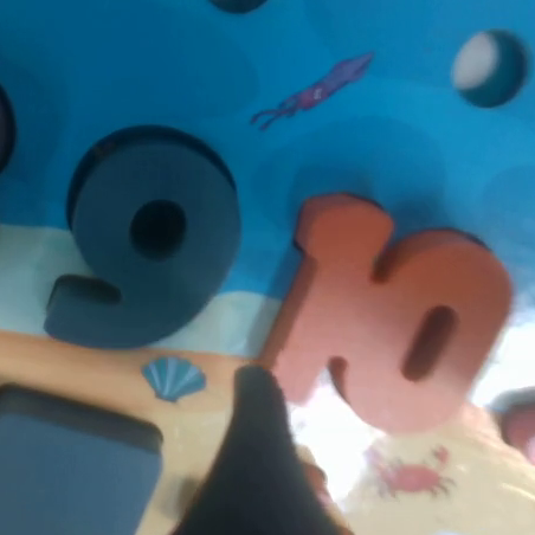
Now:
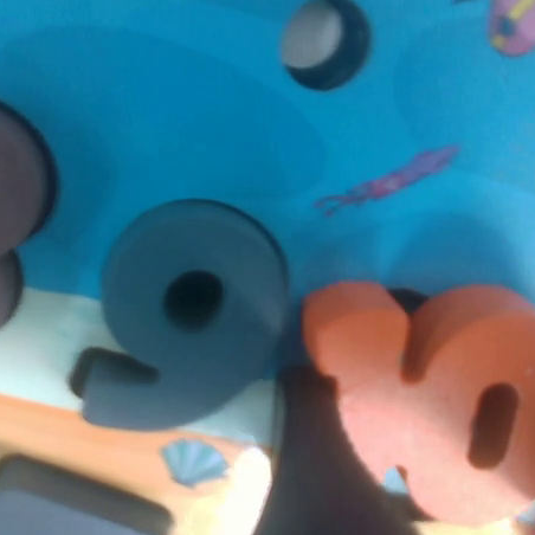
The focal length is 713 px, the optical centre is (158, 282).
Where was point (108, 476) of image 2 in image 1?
[93, 398]
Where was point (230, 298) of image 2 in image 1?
[181, 212]
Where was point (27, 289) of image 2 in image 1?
[0, 226]
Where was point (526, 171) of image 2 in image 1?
[439, 70]
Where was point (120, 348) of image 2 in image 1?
[93, 274]
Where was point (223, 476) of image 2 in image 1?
[202, 389]
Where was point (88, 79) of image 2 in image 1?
[31, 23]
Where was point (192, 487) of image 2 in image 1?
[175, 402]
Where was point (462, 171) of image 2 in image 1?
[380, 75]
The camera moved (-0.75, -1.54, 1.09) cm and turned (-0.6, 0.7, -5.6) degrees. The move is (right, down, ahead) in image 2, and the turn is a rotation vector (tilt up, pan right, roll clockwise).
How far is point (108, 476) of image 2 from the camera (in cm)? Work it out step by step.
In image 1: (93, 398)
Lens distortion: small
Corrected for the turn = (93, 398) rotated by (0.6, -0.7, 5.6) degrees = (74, 383)
Parallax in y = 383 - 476 = -93 px
Pixels from centre = 383 - 282 = 101 px
Depth = (focal length * move down - pixels from centre * move ahead) / parallax = (713 * (-1.54) - 101 * 1.09) / (-93) = (-1098.02 - 110.09) / (-93) = -1208.11 / (-93) = 13.0 cm
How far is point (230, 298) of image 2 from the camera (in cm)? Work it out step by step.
In image 1: (181, 212)
Lens distortion: small
Corrected for the turn = (181, 212) rotated by (0.6, -0.7, 5.6) degrees = (179, 207)
Parallax in y = 207 - 298 = -91 px
Pixels from centre = 207 - 282 = -75 px
Depth = (focal length * move down - pixels from centre * move ahead) / parallax = (713 * (-1.54) - (-75) * 1.09) / (-91) = (-1098.02 - (-81.75)) / (-91) = -1016.27 / (-91) = 11.2 cm
